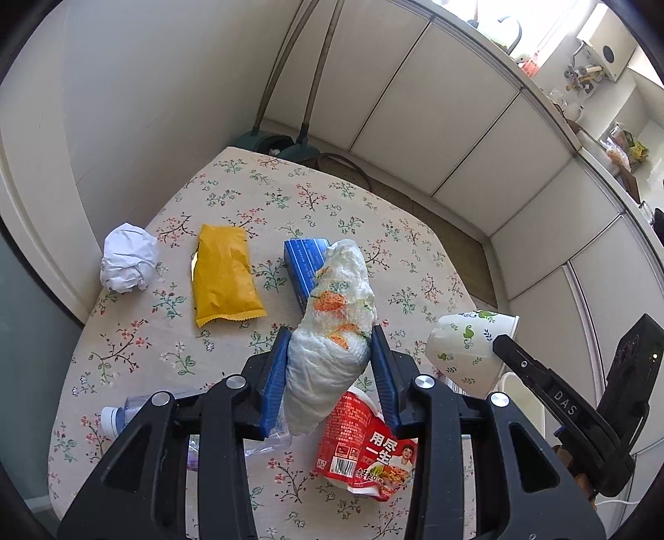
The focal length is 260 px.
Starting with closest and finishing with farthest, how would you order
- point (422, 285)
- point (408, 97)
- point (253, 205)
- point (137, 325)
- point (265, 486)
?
point (265, 486) < point (137, 325) < point (253, 205) < point (422, 285) < point (408, 97)

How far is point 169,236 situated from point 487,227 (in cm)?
126.2

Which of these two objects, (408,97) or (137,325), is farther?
(408,97)

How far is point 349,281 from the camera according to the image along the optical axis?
4.57 inches

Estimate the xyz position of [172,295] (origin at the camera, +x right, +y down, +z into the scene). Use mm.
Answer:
(-174, 26, 240)

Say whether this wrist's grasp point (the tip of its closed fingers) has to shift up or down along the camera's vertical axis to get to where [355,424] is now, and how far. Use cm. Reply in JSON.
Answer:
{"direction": "down", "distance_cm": 9.7}

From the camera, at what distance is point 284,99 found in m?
0.78

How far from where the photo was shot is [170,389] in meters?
0.19

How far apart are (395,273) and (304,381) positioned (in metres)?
0.32

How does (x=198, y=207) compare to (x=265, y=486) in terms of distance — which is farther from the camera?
(x=198, y=207)

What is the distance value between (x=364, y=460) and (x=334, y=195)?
0.38m

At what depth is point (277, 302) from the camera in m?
0.29

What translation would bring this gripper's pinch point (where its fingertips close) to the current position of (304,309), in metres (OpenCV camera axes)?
(-0.030, 0.007, 0.151)

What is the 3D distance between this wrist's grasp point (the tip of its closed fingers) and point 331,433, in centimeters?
12.1

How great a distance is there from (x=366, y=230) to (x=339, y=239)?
60mm

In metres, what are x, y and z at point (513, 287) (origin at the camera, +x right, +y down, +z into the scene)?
(0.755, 0.067, 0.874)

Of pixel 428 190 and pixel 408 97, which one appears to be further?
pixel 428 190

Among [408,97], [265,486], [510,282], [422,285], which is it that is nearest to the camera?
[265,486]

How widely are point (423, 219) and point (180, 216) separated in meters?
0.97

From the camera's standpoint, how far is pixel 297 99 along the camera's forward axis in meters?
0.78

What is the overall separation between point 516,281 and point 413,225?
732mm

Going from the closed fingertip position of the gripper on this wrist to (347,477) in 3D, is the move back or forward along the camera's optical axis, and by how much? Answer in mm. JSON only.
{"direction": "forward", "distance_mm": 28}

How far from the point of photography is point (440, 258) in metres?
0.48

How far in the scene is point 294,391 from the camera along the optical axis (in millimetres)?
99

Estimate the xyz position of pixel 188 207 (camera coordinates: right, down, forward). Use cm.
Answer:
(-19.9, -8.9, 30.7)

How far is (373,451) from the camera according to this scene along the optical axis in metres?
0.21

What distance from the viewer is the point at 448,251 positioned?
1.00m
